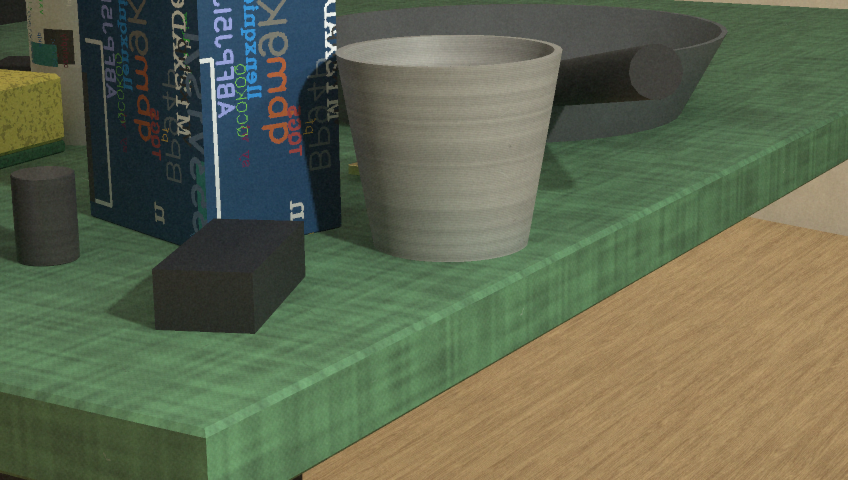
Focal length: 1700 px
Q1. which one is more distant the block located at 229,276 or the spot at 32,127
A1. The spot at 32,127

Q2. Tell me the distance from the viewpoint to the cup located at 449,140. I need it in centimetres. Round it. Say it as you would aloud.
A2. Sixty-two centimetres

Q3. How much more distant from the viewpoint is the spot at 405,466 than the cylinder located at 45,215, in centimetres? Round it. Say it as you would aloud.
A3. Two hundred twenty-six centimetres

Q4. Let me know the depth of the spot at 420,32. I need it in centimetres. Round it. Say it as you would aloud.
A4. One hundred four centimetres

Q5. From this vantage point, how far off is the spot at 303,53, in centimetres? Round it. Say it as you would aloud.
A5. Sixty-seven centimetres

